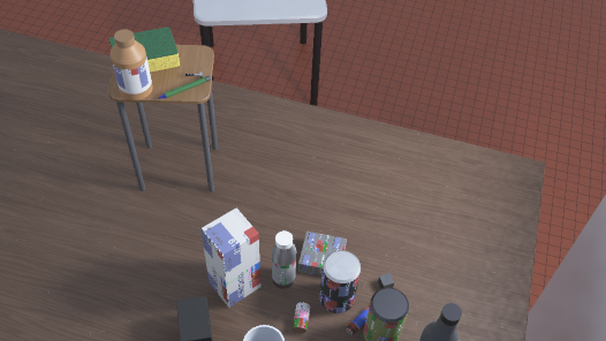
Q: Depth estimate for the battery at (301, 318), please. Tell me briefly.
A: 4 ft from the camera.
Q: Any idea how far the battery at (301, 318) is from pixel (388, 84)? Tell me briefly.
A: About 6 ft, straight-line.
Q: What's the z-distance of the box at (317, 251) from the camera? Tell me briefly.
A: I'd estimate 4 ft.
Q: Is the bottle at (283, 260) nearer to the point the photo was taken from than pixel (474, 110)? (yes/no)
A: Yes.
